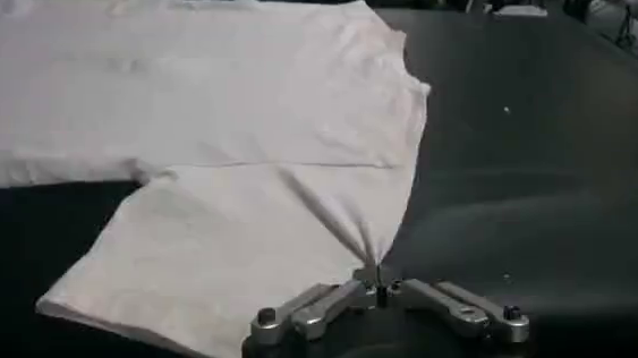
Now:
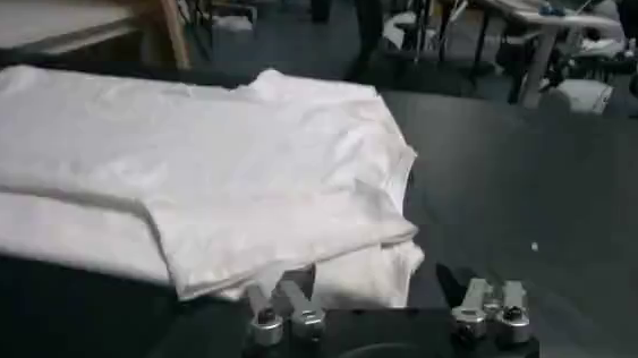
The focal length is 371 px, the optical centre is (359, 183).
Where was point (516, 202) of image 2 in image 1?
[484, 82]
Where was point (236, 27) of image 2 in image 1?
out of view
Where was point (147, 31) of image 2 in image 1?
out of view
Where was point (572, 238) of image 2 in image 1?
[530, 102]
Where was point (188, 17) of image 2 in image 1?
out of view
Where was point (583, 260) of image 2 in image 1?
[539, 114]
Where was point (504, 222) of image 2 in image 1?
[478, 96]
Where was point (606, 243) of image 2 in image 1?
[555, 103]
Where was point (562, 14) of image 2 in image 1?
out of view
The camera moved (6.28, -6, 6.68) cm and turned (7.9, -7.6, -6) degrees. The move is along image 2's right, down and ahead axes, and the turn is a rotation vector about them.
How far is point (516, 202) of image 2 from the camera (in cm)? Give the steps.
Match in image 1: (484, 82)
Lens distortion: small
With the camera's turn undone = (484, 82) rotated by (-7.9, 7.6, 6) degrees = (545, 148)
Parallax in y = 148 - 202 = -54 px
Pixels from centre = 148 - 183 = -35 px
Depth = (focal length * move down - pixels from centre * move ahead) / parallax = (371 * (-6) - (-35) * 6.68) / (-54) = (-2226 - (-233.8)) / (-54) = -1992.2 / (-54) = 36.9 cm
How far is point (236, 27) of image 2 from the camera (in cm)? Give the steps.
Match in image 1: out of view, so can't triangulate
Estimated depth ~ 432.9 cm
